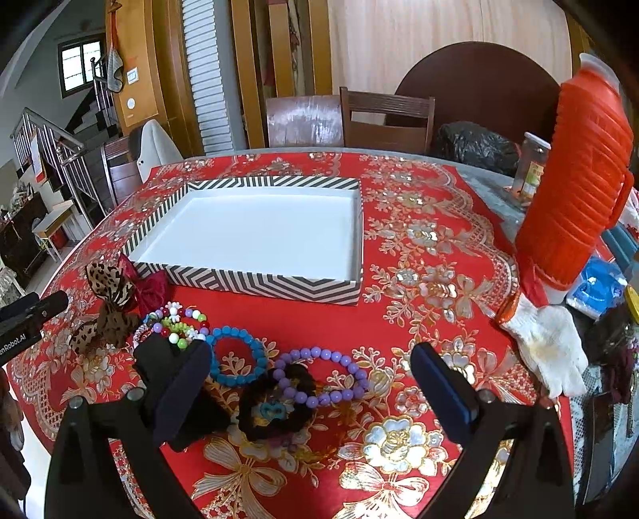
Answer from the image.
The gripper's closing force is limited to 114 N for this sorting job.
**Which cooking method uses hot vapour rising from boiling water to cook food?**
Steaming

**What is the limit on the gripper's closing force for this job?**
114 N

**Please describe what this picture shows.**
A table with a red floral cloth holds a shallow striped box, beaded bracelets, hair ties, a white glove and a large orange-red bottle, with chairs and a staircase in the background and black gripper jaws in front.

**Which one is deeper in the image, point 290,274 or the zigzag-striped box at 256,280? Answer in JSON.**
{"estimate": "point 290,274"}

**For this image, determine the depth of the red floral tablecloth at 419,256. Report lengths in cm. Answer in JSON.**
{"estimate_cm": 29}

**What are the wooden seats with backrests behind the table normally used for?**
Sitting on

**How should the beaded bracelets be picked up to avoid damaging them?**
Gently, without stretching or pulling them

